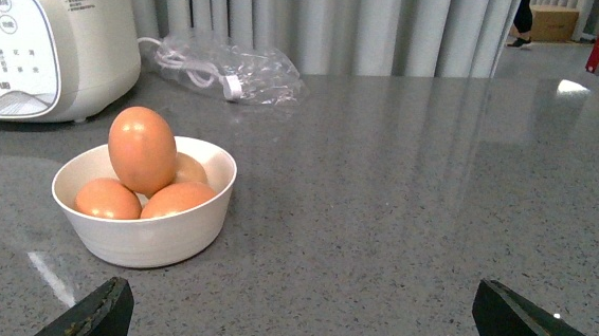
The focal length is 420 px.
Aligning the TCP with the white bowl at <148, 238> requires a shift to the left.
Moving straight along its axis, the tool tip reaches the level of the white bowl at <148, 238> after 120 millimetres.
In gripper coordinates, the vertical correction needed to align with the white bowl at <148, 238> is 71 millimetres down.
